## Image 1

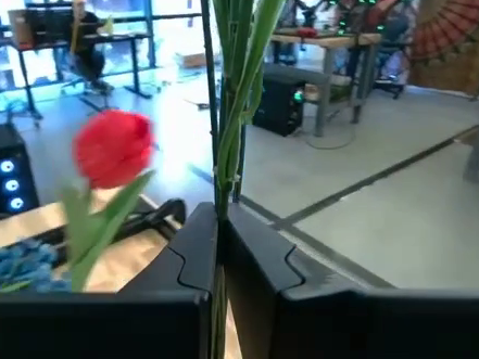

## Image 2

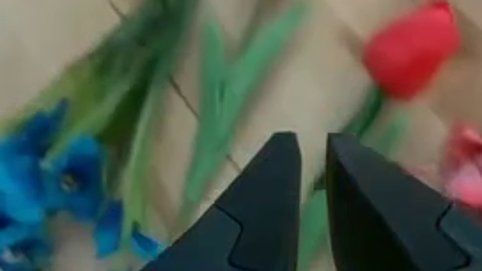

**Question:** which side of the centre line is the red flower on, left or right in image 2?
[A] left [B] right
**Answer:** B

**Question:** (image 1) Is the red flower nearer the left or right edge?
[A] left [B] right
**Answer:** A

